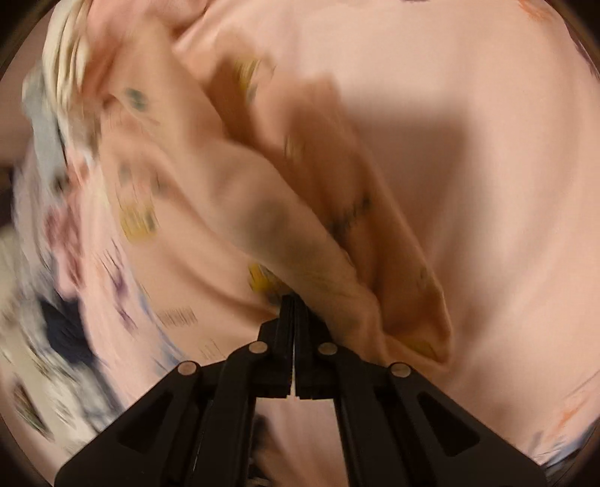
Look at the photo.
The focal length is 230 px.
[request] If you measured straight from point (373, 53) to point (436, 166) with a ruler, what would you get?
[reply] 0.083 m
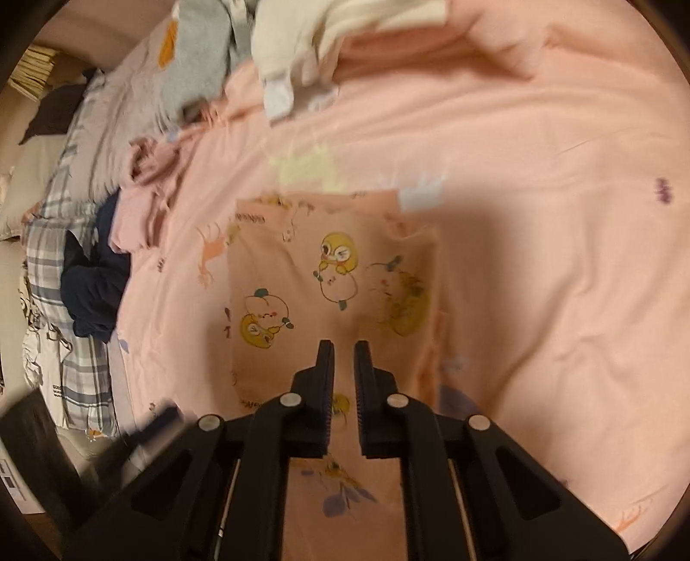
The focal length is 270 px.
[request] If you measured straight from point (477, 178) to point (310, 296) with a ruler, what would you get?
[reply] 0.167 m
